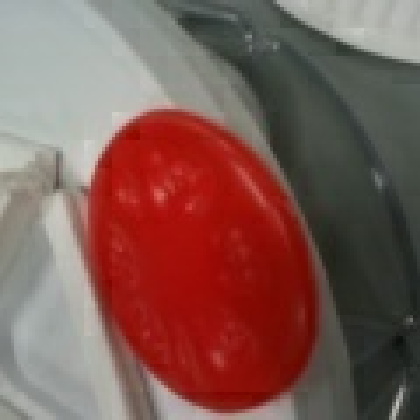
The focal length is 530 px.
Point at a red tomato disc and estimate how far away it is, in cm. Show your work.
Location: (201, 257)
Endpoints: (134, 121), (271, 396)
Size in the image = √((271 − 134)² + (396 − 121)²) = 307 px
Actual size ≈ 6.1 cm
Depth = focal length × actual size / size in the image = 530 × 6.1 / 307 = 10.5 cm
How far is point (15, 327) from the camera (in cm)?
17.0
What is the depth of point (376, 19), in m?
0.16
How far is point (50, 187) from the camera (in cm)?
14.1
